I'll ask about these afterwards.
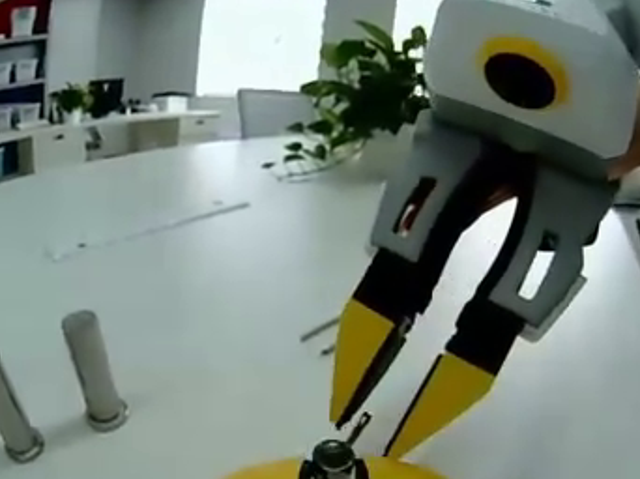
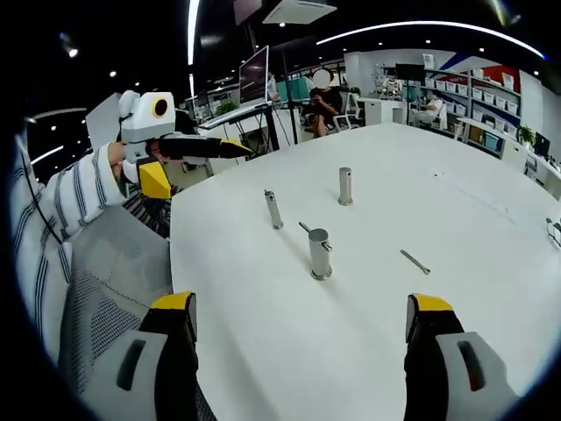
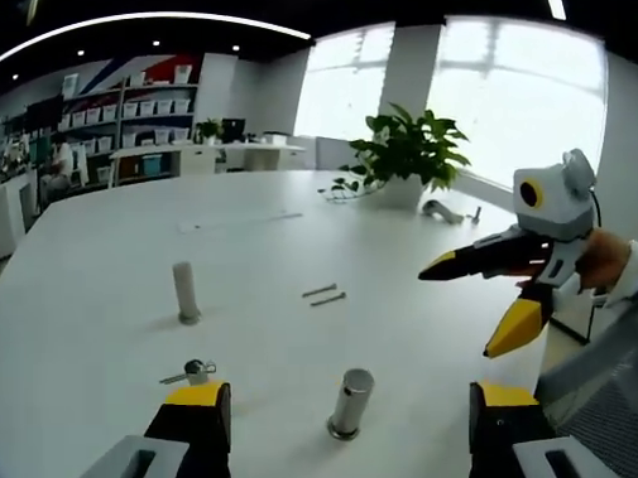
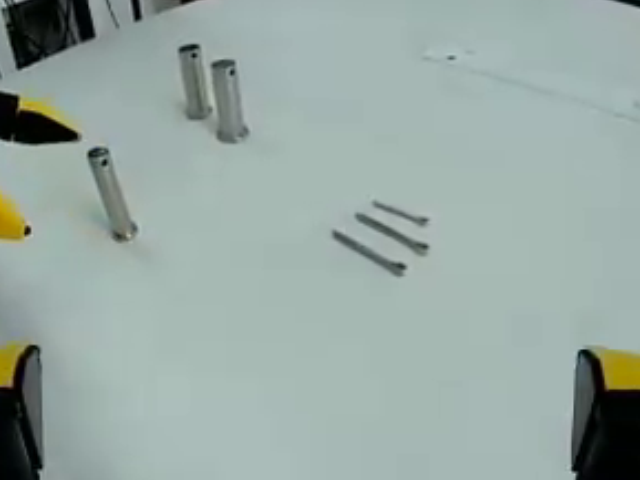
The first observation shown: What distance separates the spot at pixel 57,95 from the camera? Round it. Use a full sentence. The estimated depth of the spot at pixel 57,95 from the camera is 253 centimetres.
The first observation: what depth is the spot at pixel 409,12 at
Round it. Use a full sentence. The camera is separated from the spot at pixel 409,12 by 238 centimetres.
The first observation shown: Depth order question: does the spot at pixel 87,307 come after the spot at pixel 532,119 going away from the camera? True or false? true
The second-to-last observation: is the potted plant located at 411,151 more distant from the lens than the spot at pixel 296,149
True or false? false
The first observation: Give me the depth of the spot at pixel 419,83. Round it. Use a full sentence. The spot at pixel 419,83 is at a depth of 79 centimetres.
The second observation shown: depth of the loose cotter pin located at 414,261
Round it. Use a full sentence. In camera coordinates, the loose cotter pin located at 414,261 has a depth of 20 centimetres.
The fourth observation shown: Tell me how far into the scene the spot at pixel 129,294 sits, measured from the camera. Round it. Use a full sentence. Looking through the camera, the spot at pixel 129,294 is about 25 centimetres away.
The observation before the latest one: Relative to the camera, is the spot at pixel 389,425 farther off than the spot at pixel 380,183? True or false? false
